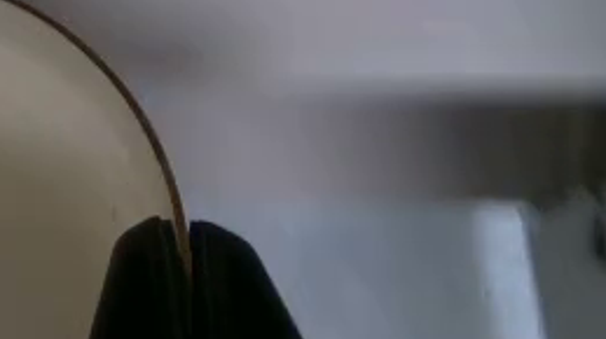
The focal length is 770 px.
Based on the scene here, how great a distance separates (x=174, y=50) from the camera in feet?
0.91

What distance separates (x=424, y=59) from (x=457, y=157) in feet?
0.92

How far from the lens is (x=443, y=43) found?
28.4 cm

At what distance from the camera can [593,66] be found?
28.3 cm

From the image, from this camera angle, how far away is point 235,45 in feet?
0.92

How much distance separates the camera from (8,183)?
157 mm

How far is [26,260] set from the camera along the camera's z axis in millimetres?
154

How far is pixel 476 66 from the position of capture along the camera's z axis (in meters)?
0.28

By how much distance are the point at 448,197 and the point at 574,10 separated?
0.914 ft

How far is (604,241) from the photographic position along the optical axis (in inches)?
16.34

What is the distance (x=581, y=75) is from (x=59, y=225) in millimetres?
193

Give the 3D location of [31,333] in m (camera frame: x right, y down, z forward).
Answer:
(-0.057, 0.034, 0.151)

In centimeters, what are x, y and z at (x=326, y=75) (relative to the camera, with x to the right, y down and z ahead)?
(0.6, -3.2, 28.0)

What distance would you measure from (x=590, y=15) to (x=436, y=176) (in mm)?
274

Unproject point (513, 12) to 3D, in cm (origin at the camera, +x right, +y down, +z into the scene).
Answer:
(6.7, -5.1, 28.6)

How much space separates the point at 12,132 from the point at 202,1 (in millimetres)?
136

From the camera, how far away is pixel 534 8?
28.7 centimetres
